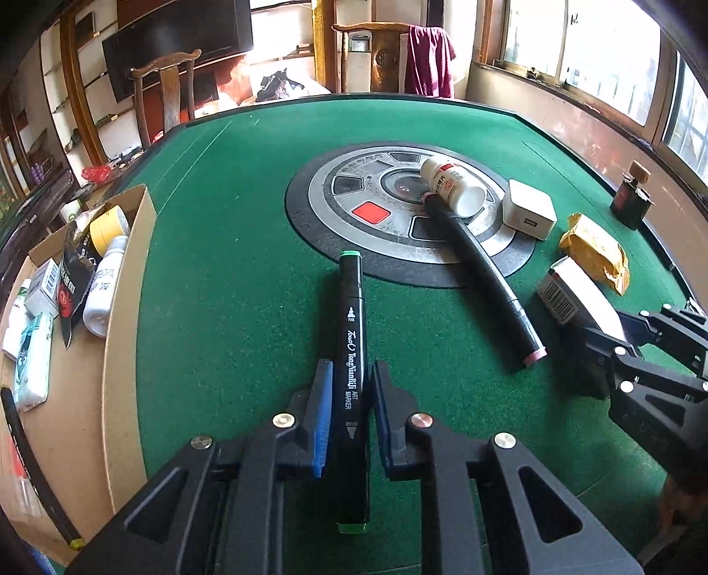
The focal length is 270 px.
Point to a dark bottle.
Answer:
[630, 199]

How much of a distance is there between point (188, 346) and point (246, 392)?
0.049 meters

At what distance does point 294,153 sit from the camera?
0.279m

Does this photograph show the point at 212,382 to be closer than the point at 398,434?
No

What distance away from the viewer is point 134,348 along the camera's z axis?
12.8 centimetres

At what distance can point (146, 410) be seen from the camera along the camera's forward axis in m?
0.111

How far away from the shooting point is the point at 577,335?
0.125 metres

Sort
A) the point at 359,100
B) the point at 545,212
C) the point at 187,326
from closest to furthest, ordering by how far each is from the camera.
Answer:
the point at 187,326 → the point at 545,212 → the point at 359,100

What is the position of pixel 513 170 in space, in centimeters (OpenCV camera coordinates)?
(19.9, -15.9, 27.0)

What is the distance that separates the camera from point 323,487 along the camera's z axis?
3.80 inches

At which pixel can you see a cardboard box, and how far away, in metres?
(127, 283), 0.133 metres

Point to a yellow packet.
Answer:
(595, 249)

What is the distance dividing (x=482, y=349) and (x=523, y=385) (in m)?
0.032

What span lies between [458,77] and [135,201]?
197.1 centimetres

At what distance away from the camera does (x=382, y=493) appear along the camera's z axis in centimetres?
9.5

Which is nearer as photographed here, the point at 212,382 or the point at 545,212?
the point at 212,382

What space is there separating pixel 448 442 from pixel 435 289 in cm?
10.6

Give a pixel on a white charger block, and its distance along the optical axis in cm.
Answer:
(529,214), 18.1 cm

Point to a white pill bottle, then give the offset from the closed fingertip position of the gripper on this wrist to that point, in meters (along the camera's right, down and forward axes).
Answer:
(451, 185), offset (0.073, -0.119, 0.052)

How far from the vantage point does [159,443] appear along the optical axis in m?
0.101

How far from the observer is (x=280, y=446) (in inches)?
2.68

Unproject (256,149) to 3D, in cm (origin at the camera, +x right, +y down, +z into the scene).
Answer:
(-12.3, -19.0, 29.5)
